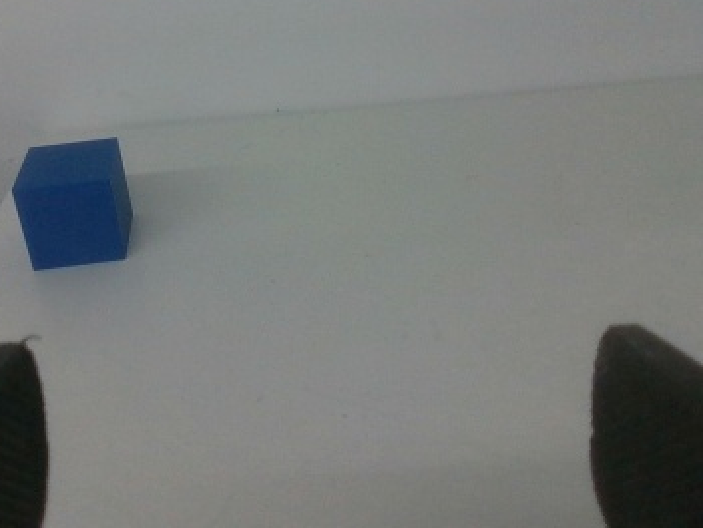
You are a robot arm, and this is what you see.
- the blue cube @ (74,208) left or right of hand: left
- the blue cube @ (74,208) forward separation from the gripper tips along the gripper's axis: 13.0 in
